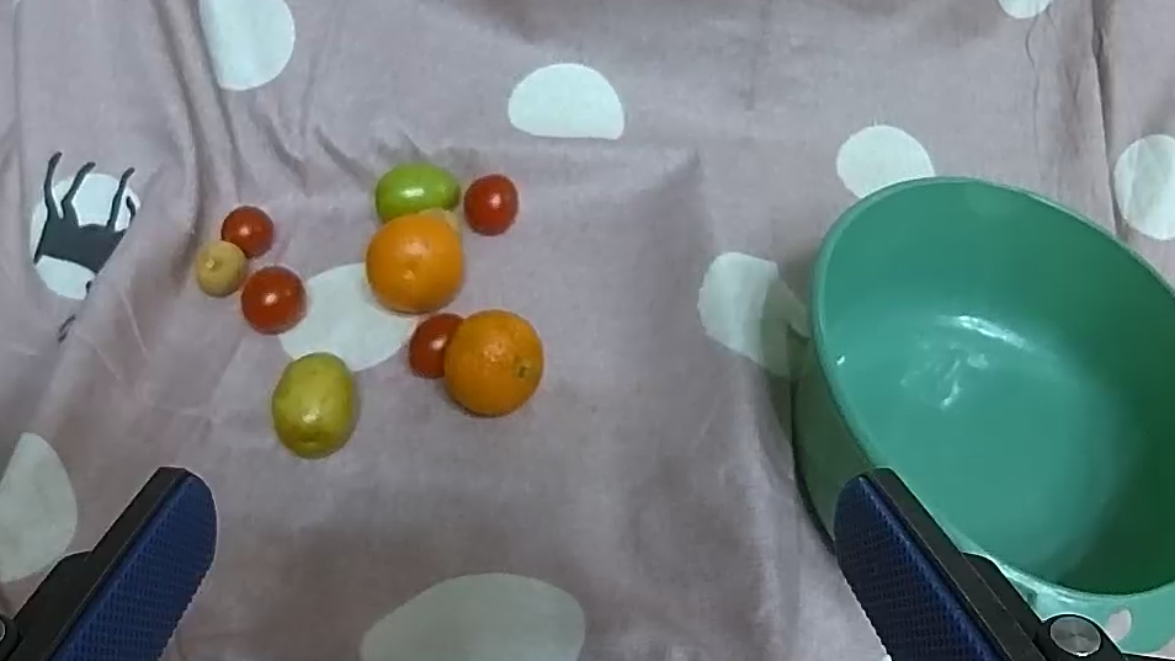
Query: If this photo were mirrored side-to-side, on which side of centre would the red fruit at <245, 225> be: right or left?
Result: right
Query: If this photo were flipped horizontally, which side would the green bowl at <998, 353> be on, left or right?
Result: left
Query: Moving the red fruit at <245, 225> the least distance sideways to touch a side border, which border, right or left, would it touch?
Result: left
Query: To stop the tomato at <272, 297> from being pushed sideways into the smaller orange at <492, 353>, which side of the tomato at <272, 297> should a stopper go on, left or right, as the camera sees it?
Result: right
